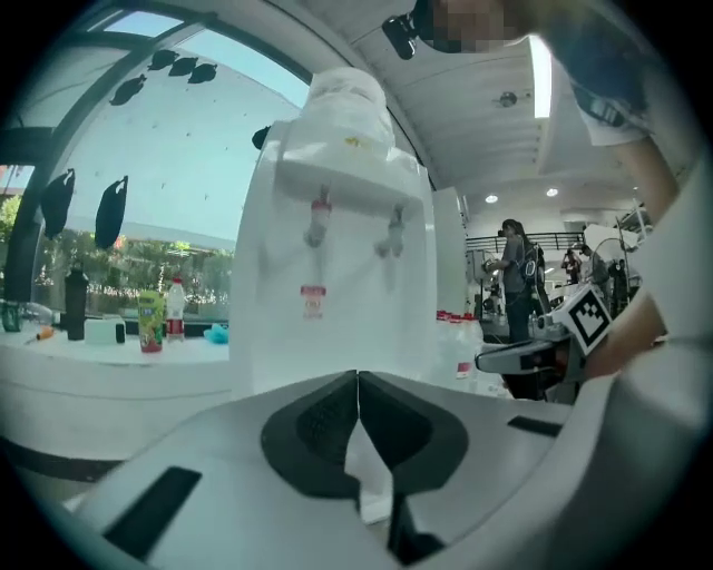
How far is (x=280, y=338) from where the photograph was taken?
7.68 inches

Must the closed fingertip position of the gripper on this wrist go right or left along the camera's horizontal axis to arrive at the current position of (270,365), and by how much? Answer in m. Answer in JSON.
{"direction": "left", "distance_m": 0.115}

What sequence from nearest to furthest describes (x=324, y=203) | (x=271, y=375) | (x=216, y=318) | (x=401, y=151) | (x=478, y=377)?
(x=271, y=375)
(x=324, y=203)
(x=401, y=151)
(x=216, y=318)
(x=478, y=377)

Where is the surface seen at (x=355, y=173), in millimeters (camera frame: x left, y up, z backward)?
(0, 166, -219)

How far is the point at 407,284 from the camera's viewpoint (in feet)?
0.929

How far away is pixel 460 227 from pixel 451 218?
5.56 inches

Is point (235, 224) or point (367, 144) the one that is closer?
point (367, 144)

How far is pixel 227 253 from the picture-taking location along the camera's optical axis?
0.665 meters

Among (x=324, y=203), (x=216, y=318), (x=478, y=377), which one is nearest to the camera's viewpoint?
(x=324, y=203)

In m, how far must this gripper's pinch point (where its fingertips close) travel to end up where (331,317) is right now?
0.125

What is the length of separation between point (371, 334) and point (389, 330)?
34 millimetres

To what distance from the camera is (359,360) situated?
24.0 centimetres

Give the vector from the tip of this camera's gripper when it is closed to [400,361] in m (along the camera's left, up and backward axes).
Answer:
(-0.068, -0.075, -0.159)

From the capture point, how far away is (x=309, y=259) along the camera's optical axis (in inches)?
8.44

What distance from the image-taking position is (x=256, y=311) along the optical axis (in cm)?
18.3

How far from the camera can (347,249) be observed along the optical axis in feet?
0.800

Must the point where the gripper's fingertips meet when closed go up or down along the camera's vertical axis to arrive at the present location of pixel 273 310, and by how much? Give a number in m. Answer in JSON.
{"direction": "up", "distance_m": 0.024}

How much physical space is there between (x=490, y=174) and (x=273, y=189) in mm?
3304

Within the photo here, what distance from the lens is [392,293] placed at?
27.4 centimetres

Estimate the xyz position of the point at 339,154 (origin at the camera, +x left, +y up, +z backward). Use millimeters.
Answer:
(25, 198, -212)

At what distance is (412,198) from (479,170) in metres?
3.043

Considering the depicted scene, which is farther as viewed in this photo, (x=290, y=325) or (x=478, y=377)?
(x=478, y=377)

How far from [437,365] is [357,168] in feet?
3.531

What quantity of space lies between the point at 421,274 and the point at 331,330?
0.574 ft

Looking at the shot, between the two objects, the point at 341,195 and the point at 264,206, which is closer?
the point at 264,206

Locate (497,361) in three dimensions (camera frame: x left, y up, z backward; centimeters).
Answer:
(-20.2, -10.7, -18.6)

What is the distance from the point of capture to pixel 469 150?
1745 mm
